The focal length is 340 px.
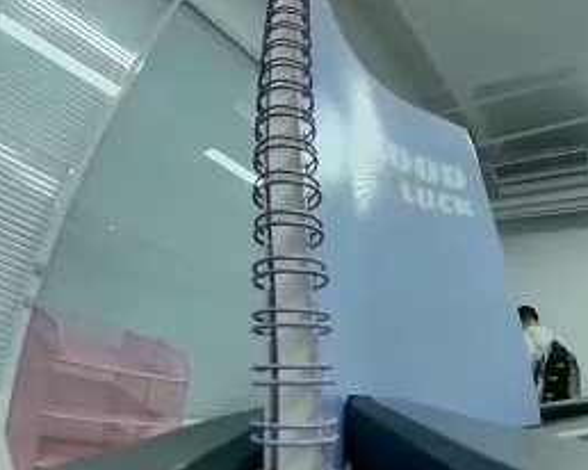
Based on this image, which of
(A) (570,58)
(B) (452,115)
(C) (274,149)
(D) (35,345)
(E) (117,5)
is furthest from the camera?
(B) (452,115)

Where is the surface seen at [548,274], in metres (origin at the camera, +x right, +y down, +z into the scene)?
(2.301, 0.386, 2.652)

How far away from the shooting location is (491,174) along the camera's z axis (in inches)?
115.39

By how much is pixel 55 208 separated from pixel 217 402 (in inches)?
35.62

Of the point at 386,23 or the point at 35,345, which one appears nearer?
the point at 35,345

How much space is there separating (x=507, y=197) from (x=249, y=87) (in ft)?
8.65

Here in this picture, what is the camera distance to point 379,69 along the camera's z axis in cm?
233.4

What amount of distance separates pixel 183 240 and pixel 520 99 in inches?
111.74

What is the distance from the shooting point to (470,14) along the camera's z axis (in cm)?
195.3

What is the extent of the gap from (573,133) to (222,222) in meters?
3.15

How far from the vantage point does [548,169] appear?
8.356 ft

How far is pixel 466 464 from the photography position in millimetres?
61

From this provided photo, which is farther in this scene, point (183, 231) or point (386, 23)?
point (386, 23)

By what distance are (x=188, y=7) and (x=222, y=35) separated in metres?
0.20

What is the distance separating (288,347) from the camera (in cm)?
9.0

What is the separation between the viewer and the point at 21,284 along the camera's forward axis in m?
0.85

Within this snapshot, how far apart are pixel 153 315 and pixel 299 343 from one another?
1.18 metres

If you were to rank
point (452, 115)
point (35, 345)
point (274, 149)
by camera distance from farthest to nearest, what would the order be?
point (452, 115), point (35, 345), point (274, 149)

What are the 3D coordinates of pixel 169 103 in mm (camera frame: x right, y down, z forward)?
(-482, -498, 1241)

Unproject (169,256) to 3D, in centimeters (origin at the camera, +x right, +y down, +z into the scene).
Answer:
(-44.3, 7.9, 120.4)

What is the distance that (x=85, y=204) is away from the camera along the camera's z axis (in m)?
1.00

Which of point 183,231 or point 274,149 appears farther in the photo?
point 183,231

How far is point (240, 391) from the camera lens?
1.35 meters
